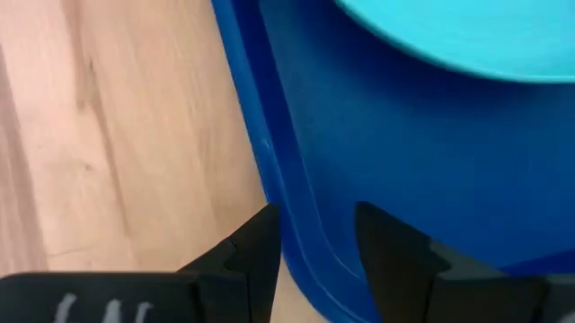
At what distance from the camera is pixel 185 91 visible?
0.520 ft

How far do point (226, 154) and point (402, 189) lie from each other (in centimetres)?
9.4

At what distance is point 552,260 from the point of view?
0.14 metres

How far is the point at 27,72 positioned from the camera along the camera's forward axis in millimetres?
163

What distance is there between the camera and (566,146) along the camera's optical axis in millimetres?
148

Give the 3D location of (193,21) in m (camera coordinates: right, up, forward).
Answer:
(-0.052, 0.079, 0.159)

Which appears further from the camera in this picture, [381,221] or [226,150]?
[226,150]

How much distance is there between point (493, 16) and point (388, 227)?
136mm

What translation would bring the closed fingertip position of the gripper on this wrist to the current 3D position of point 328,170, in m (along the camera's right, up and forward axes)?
(0.010, 0.015, 0.039)

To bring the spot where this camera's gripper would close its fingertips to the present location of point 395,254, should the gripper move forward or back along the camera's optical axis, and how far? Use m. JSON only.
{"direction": "back", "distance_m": 0.037}

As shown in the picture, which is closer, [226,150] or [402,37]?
[402,37]

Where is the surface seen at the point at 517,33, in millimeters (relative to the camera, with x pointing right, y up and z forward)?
(114, 65, 143)

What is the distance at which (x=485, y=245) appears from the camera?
0.484 ft

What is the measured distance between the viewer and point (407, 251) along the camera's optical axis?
0.219 ft

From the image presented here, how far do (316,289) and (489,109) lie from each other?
0.13m

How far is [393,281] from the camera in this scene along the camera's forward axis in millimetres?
74

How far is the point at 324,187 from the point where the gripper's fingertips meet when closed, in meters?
0.04

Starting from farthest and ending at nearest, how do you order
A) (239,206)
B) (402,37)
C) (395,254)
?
1. (239,206)
2. (402,37)
3. (395,254)

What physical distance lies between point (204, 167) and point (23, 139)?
105 millimetres

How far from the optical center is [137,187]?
15.7 centimetres

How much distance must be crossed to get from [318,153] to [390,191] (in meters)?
0.04

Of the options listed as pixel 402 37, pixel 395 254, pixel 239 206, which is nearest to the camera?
pixel 395 254

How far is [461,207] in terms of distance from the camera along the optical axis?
0.15 meters

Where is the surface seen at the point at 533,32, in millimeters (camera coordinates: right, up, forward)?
(122, 65, 143)

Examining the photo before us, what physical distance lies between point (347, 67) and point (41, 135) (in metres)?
0.17

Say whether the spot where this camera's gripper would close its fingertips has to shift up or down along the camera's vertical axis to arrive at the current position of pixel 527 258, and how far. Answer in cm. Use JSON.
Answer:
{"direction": "down", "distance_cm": 3.0}
